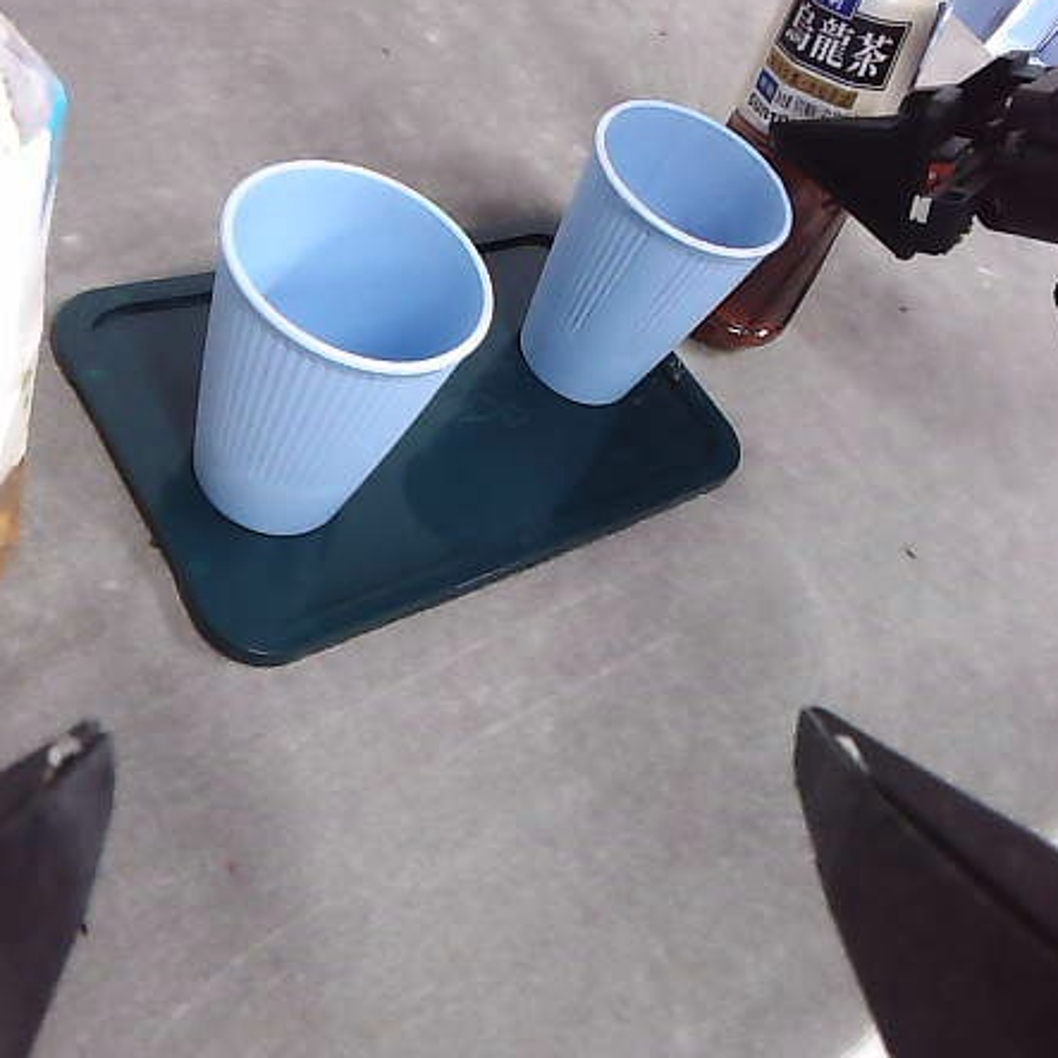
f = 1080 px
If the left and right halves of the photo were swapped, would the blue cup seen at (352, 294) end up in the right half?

yes

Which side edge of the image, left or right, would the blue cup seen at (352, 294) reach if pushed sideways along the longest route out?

right

